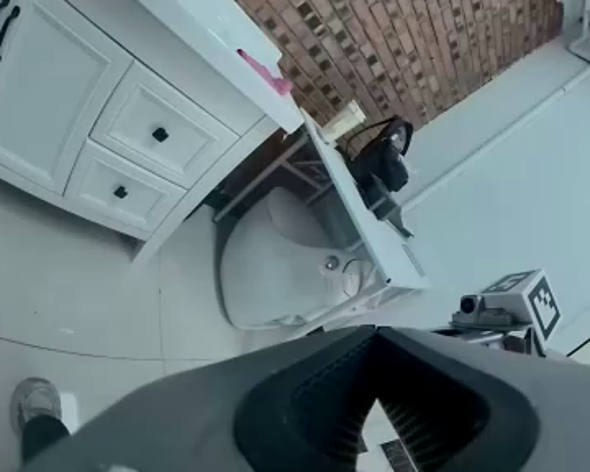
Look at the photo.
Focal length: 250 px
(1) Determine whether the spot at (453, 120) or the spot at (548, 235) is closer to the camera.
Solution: The spot at (548, 235)
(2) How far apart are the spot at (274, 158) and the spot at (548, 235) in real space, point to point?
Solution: 1510 mm
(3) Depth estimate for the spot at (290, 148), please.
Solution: 1204 mm
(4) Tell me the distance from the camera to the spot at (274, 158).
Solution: 1267 mm
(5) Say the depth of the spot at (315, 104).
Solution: 1168 mm
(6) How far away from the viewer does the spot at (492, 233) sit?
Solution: 1029 mm
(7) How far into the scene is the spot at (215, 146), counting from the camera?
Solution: 644 mm
